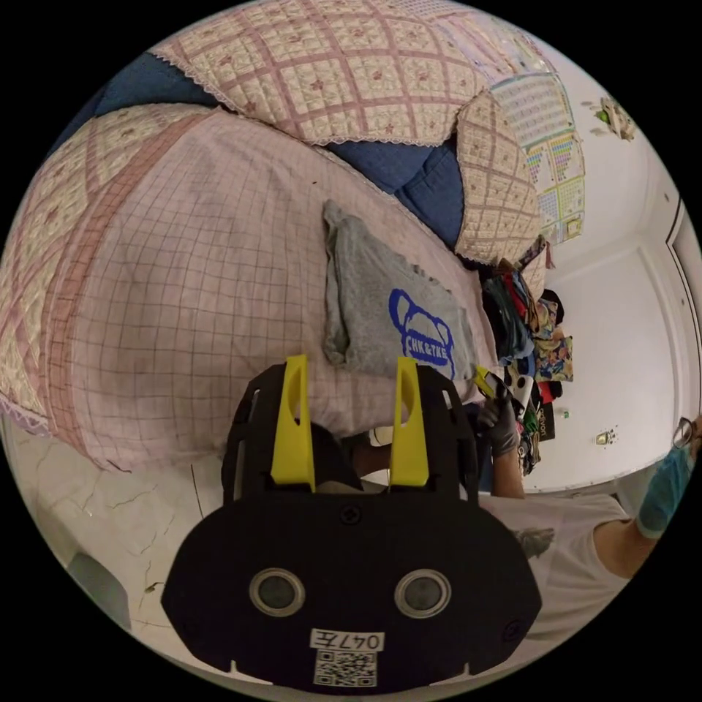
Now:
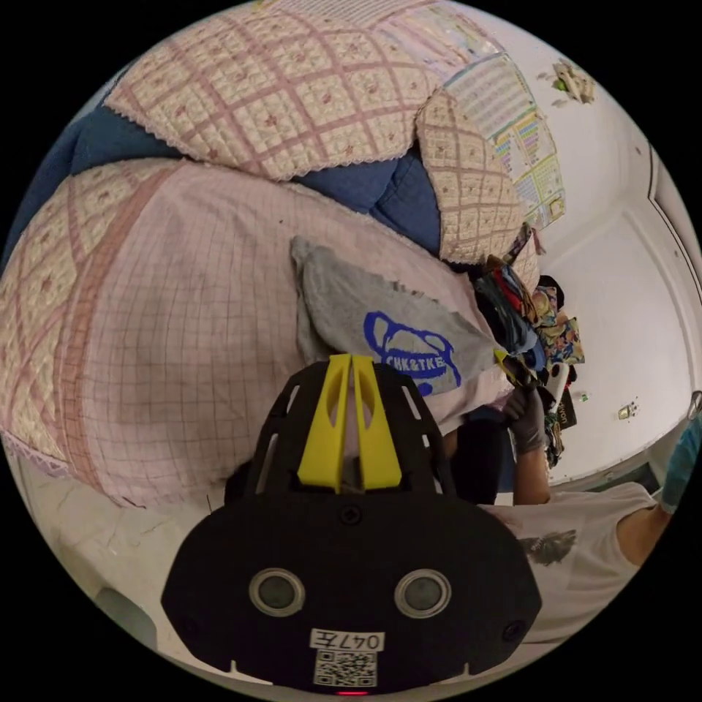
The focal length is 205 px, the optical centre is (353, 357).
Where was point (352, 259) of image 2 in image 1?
[379, 235]
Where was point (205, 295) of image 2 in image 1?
[233, 240]
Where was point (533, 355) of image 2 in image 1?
[527, 363]
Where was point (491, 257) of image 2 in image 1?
[503, 260]
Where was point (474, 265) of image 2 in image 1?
[485, 265]
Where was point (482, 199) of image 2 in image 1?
[506, 203]
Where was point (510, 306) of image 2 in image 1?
[515, 311]
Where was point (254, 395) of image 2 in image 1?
[276, 353]
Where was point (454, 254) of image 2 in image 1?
[469, 250]
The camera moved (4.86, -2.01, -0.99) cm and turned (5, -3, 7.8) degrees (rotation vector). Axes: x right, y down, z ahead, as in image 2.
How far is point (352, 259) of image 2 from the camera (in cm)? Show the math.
In image 1: (379, 235)
Lens distortion: too large to triangulate
Depth by eye ≈ 45.5 cm
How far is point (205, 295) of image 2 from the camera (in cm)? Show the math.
In image 1: (233, 240)
Lens distortion: too large to triangulate
Depth by eye ≈ 22.8 cm
